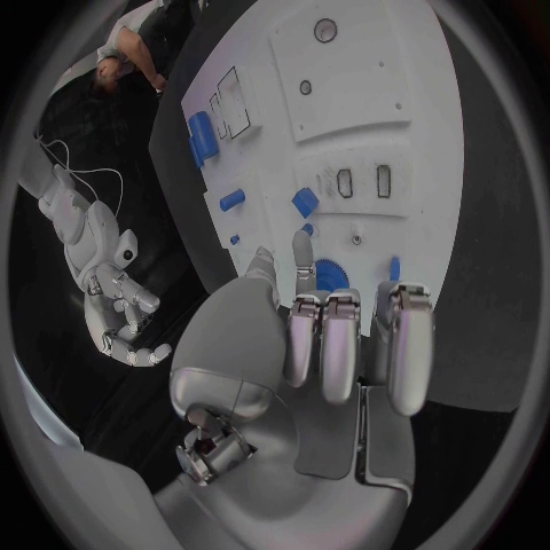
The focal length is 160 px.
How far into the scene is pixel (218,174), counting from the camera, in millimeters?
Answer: From the lens, pixel (218,174) is about 236 mm away.
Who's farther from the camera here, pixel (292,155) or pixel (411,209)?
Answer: When pixel (292,155) and pixel (411,209) are compared by camera distance, the farther is pixel (292,155).
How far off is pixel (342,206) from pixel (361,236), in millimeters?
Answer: The distance separating pixel (361,236) and pixel (342,206) is roughly 34 mm.
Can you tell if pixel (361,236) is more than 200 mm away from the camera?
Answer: no
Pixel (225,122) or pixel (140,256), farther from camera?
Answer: Between pixel (140,256) and pixel (225,122), the one that lies farther from the camera is pixel (140,256).
